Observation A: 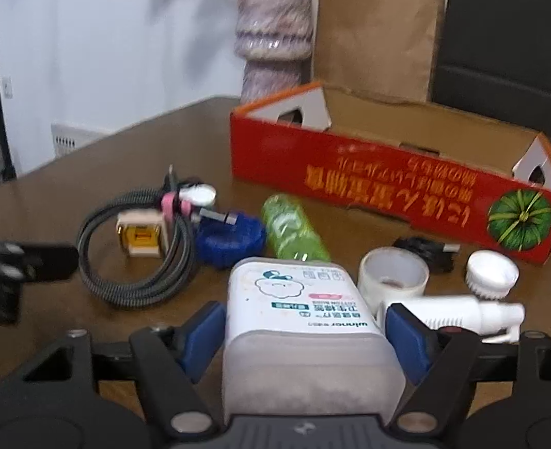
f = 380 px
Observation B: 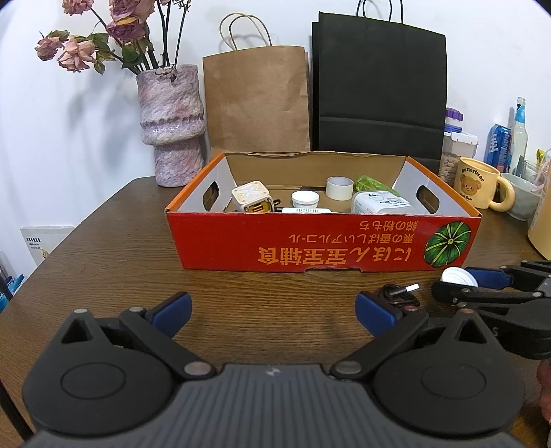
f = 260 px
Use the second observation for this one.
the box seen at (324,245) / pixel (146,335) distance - 190 millimetres
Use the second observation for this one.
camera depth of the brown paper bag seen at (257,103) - 449 millimetres
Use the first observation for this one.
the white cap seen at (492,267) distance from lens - 257 millimetres
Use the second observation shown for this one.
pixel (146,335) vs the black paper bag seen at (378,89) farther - the black paper bag seen at (378,89)
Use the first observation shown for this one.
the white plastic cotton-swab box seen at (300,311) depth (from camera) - 126 millimetres
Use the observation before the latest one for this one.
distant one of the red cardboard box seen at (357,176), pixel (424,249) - the red cardboard box seen at (357,176)
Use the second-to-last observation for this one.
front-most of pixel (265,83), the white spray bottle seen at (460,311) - the white spray bottle seen at (460,311)
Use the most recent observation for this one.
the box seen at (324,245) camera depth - 239 millimetres
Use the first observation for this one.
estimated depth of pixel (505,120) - 464 millimetres
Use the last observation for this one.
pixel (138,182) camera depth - 544 millimetres
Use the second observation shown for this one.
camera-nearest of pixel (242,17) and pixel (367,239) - pixel (367,239)
